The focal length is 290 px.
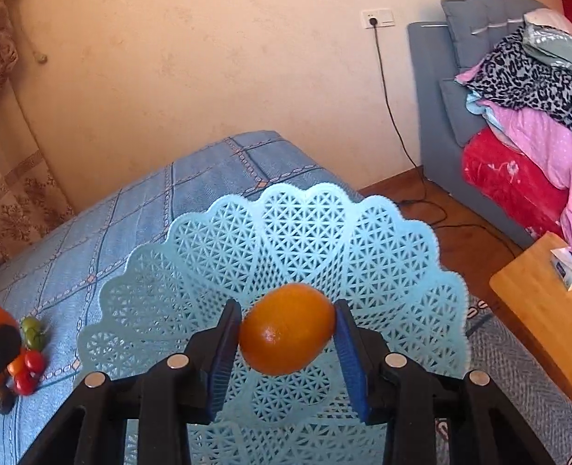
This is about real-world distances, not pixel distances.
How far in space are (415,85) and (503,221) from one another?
778mm

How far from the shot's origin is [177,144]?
3.429 ft

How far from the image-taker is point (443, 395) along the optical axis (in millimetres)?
62

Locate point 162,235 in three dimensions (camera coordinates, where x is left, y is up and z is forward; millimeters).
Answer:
(144, -3, 311)

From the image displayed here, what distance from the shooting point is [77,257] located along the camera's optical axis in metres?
0.35

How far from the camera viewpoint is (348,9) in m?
0.92

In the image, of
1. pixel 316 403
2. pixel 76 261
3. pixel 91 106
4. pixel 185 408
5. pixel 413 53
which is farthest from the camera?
pixel 413 53

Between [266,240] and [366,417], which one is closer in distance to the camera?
[366,417]

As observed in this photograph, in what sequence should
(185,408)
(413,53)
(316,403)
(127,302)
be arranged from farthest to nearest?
(413,53) → (127,302) → (316,403) → (185,408)

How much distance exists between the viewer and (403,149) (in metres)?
1.39

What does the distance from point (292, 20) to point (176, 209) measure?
3.280ft

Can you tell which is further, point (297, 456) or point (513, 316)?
point (513, 316)

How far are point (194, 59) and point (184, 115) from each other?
228 millimetres

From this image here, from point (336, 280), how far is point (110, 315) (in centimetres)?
15.7

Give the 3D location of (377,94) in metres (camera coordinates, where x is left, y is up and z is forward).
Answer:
(-0.431, 0.651, 1.179)

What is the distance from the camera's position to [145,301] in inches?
7.15

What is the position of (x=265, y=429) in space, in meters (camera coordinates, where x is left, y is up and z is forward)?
(0.011, -0.107, 0.128)

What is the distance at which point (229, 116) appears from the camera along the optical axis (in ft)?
3.47

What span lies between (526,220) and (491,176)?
0.783 ft

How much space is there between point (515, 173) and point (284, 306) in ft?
3.90

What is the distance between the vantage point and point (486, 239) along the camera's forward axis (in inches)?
41.57

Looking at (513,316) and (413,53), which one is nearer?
(513,316)

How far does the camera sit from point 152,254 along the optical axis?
199 mm
